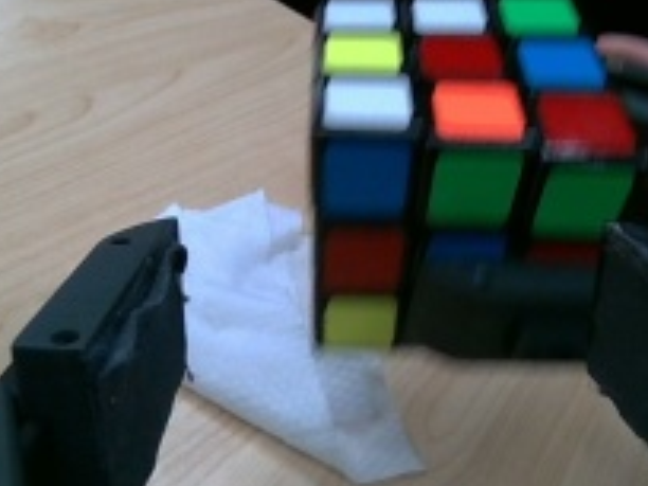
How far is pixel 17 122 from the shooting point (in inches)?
12.15

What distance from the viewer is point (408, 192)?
0.119 metres

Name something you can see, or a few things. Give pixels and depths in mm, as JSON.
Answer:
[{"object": "cube", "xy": [459, 163], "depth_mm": 115}, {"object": "crumpled white tissue", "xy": [284, 338], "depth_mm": 259}]

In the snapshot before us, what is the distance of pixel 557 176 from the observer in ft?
0.376

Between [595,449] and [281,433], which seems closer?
[281,433]

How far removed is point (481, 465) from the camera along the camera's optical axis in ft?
0.802

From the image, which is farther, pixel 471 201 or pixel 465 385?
pixel 465 385

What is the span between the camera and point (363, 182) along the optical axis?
119 millimetres

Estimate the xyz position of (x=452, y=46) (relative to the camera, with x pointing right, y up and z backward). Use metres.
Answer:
(0.025, 0.038, -0.134)

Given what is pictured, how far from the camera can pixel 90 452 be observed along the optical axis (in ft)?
0.224

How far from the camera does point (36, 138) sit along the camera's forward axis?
0.998 feet

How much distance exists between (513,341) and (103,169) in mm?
224

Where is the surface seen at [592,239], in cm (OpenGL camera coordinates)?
(4.8, 0.1, -12.3)

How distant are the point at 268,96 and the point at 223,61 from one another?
0.129 ft

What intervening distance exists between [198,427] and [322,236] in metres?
0.118

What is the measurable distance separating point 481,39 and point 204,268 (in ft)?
0.540

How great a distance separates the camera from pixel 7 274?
0.242 meters

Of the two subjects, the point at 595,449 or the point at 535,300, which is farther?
the point at 595,449
